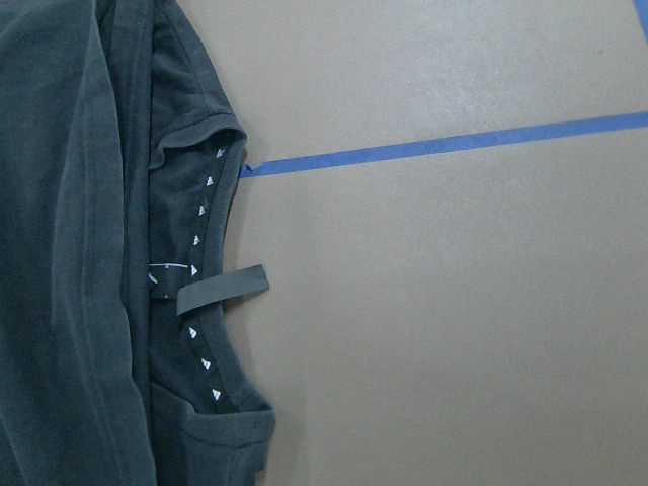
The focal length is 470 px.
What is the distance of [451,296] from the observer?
26.5 centimetres

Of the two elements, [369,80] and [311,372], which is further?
[369,80]

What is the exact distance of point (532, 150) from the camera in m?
0.285

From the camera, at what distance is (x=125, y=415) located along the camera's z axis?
9.77 inches

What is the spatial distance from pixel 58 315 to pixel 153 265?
0.200 ft

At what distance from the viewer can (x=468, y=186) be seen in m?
0.284

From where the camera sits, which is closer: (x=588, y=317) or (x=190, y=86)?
(x=588, y=317)

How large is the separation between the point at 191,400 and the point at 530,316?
7.57 inches

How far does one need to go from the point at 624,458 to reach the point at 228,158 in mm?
278

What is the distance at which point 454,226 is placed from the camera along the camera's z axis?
0.278m

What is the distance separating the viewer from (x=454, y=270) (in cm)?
26.9

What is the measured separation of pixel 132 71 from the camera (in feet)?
1.094

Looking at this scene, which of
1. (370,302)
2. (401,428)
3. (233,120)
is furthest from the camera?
(233,120)

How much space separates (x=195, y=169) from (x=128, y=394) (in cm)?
14.5

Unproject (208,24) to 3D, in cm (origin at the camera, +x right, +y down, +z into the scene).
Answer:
(-9.0, -16.6, 35.8)

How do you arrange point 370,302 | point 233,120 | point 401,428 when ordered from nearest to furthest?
point 401,428, point 370,302, point 233,120

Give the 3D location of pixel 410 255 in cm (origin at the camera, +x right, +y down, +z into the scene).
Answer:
(5.0, 0.8, 27.6)

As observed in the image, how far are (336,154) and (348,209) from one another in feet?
0.130

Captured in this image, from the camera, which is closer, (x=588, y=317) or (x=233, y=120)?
(x=588, y=317)

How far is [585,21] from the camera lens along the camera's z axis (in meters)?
0.308

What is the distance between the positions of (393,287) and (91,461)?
19.0 centimetres

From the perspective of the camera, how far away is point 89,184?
0.292 m

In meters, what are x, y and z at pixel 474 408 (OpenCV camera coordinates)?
(0.078, 0.088, 0.245)
